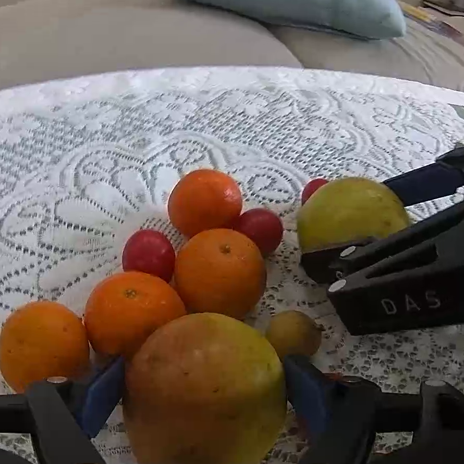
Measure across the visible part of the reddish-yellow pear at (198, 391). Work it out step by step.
True size ≈ 5.3 cm
Edges: (124, 394), (285, 388)
Apparent size = √((285 − 124)² + (394 − 388)²) = 161 px
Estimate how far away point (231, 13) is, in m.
0.601
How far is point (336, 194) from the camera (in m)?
0.183
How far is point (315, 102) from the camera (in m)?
0.383
